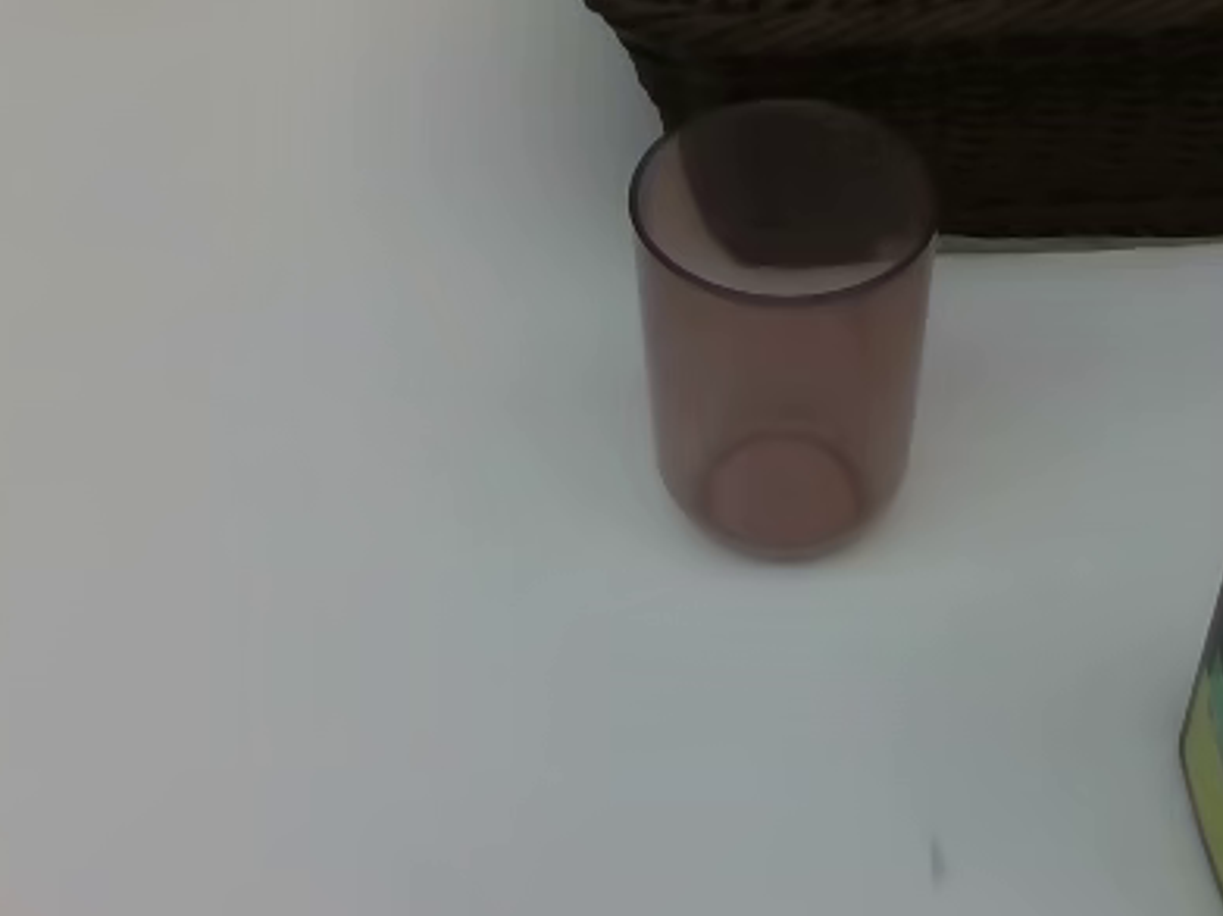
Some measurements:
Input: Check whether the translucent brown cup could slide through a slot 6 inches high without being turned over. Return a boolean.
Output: True
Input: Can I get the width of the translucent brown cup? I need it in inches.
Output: 2.4
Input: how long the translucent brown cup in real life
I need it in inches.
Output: 4.3
